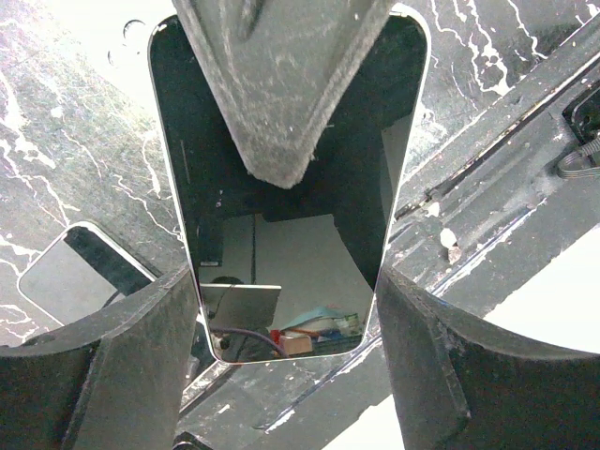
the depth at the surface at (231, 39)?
7.4 centimeters
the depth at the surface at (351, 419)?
34.0 centimeters
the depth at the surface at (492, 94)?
27.5 centimeters
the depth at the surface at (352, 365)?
32.3 centimeters
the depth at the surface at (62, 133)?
23.8 centimeters
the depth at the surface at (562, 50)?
27.5 centimeters
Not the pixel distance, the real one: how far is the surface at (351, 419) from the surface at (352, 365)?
6.0 centimeters
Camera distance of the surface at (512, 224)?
31.0 centimeters
